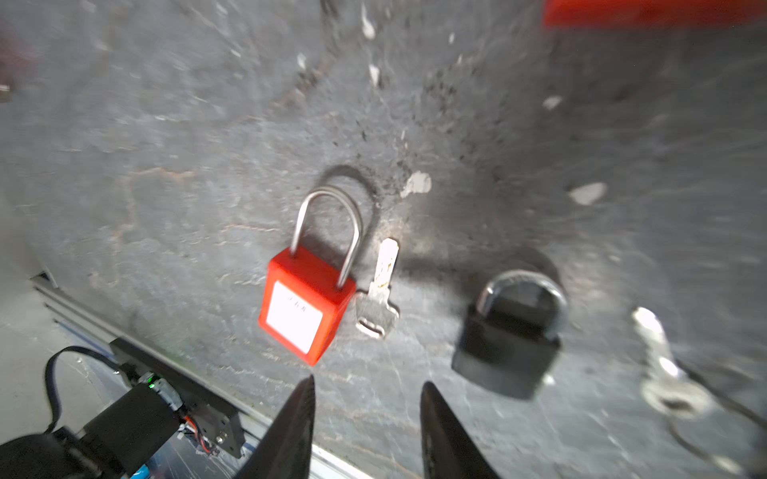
What's the sideways correction so the jaws line up with the silver key seen at 376,315?
Answer:
0.6 cm to the right.
What's the sideways correction so the jaws line up with the red plastic steel-shackled padlock seen at 307,293?
Answer:
2.5 cm to the left.
distance from camera to the red plastic steel-shackled padlock seen at 307,293?
Answer:
~12.0 cm.
how much further forward from fingertips to the silver key seen at 376,315
Answer:
~4.3 cm.
vertical distance from gripper axis to the red plastic steel-shackled padlock seen at 307,293 (end-effector frame)?
Answer:
1.3 cm up.
